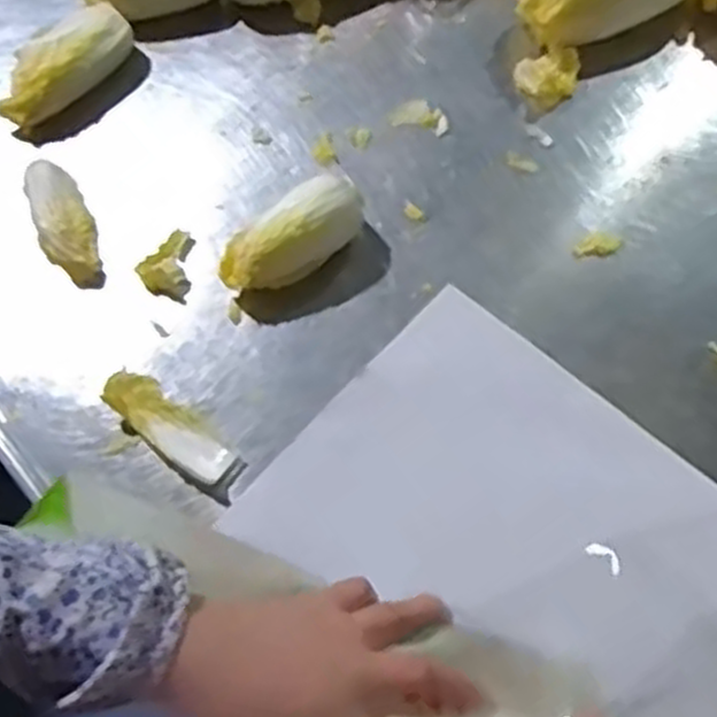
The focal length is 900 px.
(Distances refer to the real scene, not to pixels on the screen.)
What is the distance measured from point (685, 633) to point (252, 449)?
30.4 centimetres

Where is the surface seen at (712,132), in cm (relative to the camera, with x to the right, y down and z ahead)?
(27.6, -17.6, 71.5)

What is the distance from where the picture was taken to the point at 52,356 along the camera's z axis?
0.669 meters

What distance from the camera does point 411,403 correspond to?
628 millimetres

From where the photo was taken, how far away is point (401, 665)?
43.4 cm

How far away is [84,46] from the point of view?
0.743 m

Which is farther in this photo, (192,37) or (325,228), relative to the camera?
(192,37)

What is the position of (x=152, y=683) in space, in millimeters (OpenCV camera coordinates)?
(-98, 153, 420)

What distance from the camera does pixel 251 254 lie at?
2.112 feet

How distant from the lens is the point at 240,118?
2.466 feet

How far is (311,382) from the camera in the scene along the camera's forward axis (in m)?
0.648

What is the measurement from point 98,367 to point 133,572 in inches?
10.37

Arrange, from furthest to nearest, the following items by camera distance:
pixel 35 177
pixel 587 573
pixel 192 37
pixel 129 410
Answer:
pixel 192 37 > pixel 35 177 > pixel 129 410 > pixel 587 573

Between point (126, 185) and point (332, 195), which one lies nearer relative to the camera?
point (332, 195)

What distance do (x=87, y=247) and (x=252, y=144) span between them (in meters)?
0.161

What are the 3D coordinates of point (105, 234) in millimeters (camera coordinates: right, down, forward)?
(-200, -97, 702)

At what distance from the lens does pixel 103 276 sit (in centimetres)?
68.4

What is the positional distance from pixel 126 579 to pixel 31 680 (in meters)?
0.063

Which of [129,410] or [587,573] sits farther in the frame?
[129,410]

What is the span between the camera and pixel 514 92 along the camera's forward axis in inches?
29.43

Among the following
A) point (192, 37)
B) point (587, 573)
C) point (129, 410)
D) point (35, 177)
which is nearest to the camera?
point (587, 573)

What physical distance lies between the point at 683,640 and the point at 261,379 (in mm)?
326

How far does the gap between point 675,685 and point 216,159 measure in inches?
20.00
